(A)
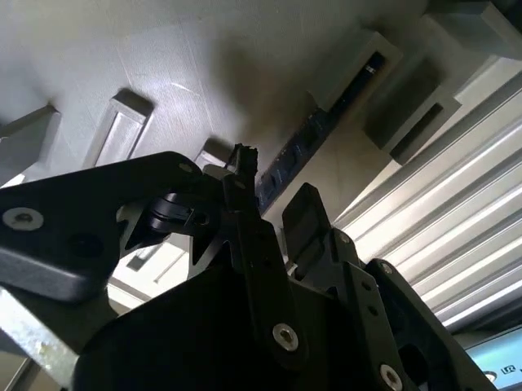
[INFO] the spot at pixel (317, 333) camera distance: 8 cm.
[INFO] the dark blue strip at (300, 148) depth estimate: 15 cm.
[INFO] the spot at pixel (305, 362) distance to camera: 6 cm.
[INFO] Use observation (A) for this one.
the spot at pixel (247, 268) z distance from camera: 8 cm.
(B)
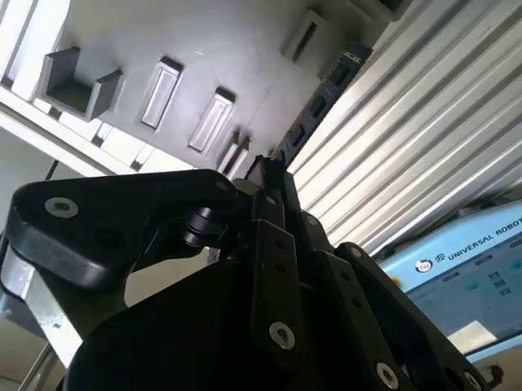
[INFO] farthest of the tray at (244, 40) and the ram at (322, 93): The tray.
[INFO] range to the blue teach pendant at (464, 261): 32 cm.
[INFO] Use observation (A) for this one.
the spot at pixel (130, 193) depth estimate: 9 cm.
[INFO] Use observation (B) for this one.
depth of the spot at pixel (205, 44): 24 cm.
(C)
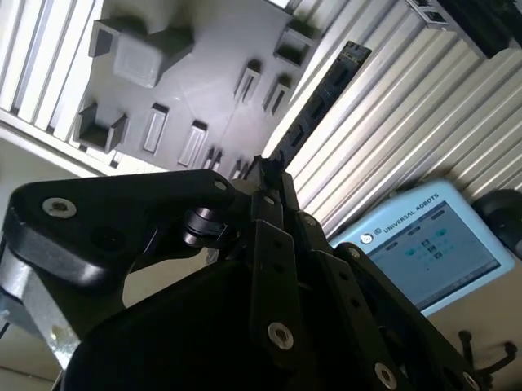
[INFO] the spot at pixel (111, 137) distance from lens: 34 cm.
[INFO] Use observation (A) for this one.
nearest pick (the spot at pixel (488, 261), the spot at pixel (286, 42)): The spot at pixel (286, 42).
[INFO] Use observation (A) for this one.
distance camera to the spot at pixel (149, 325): 6 cm.
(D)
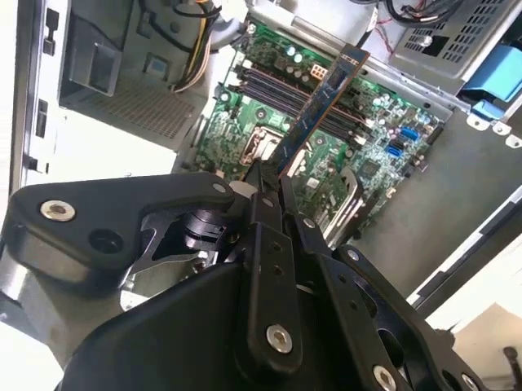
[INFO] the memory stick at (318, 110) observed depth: 15 cm.
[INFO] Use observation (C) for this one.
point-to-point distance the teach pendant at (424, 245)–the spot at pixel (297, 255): 40 cm.
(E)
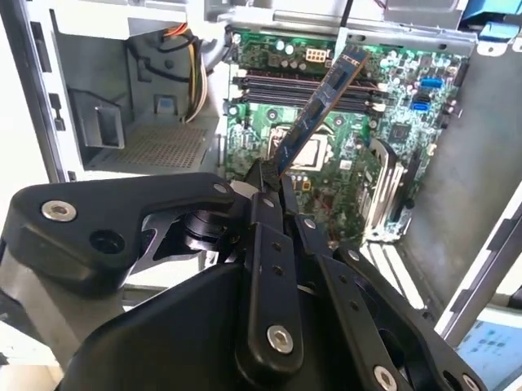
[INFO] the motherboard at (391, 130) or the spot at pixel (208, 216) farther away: The motherboard at (391, 130).
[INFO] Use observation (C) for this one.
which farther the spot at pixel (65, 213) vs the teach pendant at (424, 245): The teach pendant at (424, 245).
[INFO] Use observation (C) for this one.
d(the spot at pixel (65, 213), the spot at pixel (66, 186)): 1 cm.
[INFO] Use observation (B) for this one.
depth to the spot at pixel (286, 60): 25 cm.
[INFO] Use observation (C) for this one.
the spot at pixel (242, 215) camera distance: 11 cm.
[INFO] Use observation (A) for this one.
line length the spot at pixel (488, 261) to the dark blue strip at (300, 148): 17 cm.
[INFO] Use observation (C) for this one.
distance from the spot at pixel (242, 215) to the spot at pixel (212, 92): 27 cm.
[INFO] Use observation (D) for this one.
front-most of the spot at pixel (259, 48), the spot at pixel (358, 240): The spot at pixel (259, 48).
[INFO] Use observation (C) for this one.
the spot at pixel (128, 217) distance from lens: 8 cm.
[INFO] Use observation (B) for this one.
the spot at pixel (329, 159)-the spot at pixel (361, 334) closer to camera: The spot at pixel (361, 334).
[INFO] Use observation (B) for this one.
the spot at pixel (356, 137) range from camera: 29 cm.
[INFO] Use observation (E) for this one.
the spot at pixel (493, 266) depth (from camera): 26 cm.
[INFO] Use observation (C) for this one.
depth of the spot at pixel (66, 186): 8 cm.
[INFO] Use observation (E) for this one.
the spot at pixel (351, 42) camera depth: 33 cm.
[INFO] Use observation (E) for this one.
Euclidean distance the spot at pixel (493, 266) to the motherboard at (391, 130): 17 cm.
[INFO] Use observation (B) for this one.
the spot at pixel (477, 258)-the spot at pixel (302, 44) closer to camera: The spot at pixel (302, 44).
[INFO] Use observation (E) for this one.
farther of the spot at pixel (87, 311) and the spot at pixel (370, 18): The spot at pixel (370, 18).
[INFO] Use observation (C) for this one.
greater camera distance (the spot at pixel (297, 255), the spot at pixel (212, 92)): The spot at pixel (212, 92).
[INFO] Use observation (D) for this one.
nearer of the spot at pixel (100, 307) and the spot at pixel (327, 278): The spot at pixel (100, 307).
